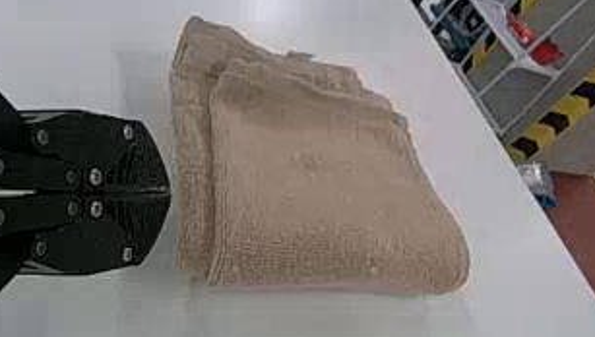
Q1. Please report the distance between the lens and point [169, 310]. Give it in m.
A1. 0.224 metres

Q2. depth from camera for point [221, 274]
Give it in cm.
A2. 21.9 centimetres

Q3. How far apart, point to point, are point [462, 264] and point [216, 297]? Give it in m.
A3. 0.165 metres

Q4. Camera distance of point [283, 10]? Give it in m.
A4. 0.487 metres

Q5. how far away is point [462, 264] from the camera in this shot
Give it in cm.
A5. 28.1 centimetres

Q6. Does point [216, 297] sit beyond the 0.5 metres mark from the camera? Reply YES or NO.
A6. NO

